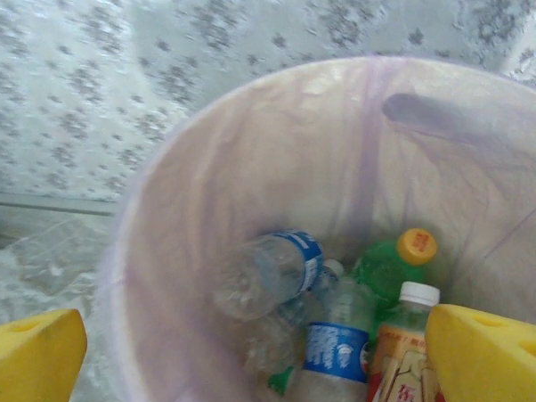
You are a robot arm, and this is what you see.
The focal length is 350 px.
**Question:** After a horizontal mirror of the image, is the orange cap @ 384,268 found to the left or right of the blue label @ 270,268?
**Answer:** left

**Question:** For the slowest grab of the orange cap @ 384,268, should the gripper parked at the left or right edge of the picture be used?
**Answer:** left

